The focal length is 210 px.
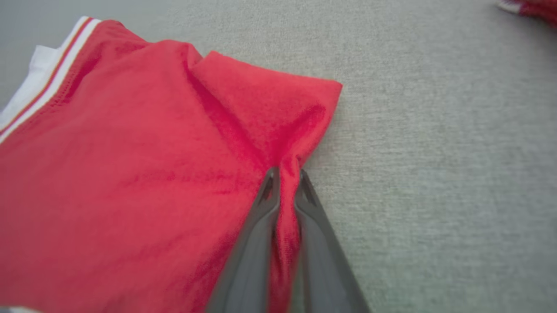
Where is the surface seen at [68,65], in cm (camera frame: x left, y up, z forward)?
(14.1, 6.1, 13.9)

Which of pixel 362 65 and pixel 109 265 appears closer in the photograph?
pixel 109 265

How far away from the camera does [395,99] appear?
0.381 ft

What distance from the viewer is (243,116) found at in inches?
4.28

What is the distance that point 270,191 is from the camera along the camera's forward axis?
0.087 metres

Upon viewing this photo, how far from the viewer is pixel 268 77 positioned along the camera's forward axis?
0.109 m

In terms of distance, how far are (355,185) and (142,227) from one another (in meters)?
0.095

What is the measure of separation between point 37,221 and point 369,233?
0.155 meters

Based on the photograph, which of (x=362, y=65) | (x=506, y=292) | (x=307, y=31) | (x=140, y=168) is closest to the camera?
(x=506, y=292)

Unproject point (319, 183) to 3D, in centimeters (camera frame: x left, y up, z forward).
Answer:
(-2.0, -1.3, 9.8)

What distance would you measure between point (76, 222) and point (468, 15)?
0.903ft

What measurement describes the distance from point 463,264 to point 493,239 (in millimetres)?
16

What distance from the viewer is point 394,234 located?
3.28 inches

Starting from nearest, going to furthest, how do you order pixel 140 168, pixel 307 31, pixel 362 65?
pixel 140 168
pixel 362 65
pixel 307 31

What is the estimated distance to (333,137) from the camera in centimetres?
11.0

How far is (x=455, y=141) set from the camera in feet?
0.322

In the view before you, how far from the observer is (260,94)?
0.107 m

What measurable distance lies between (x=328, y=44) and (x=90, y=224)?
0.567 feet

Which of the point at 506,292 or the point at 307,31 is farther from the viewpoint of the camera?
the point at 307,31

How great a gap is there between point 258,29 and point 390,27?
0.103m

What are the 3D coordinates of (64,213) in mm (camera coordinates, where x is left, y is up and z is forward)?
(102, -28, 99)

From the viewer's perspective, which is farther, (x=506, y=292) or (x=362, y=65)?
(x=362, y=65)

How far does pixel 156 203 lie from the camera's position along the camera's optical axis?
96 millimetres
